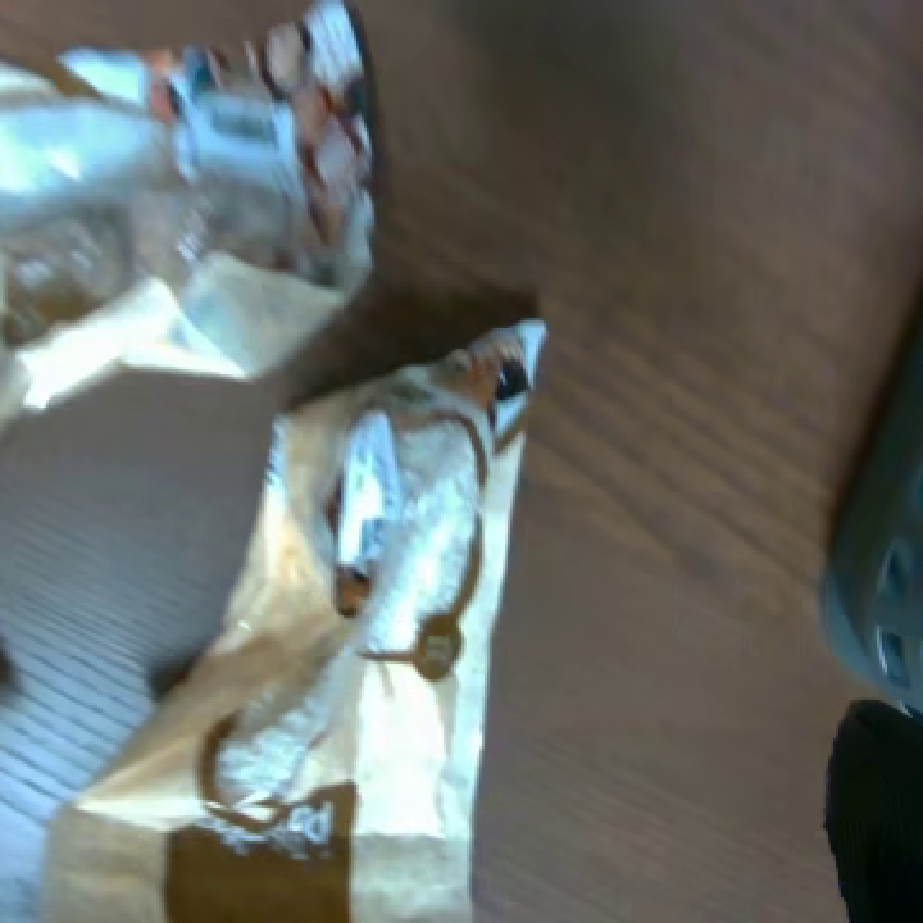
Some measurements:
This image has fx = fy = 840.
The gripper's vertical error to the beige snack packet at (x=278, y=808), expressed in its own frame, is 0.141m down.
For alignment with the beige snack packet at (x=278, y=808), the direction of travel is left.
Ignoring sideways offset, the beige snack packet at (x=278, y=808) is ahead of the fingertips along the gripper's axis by 0.116m.
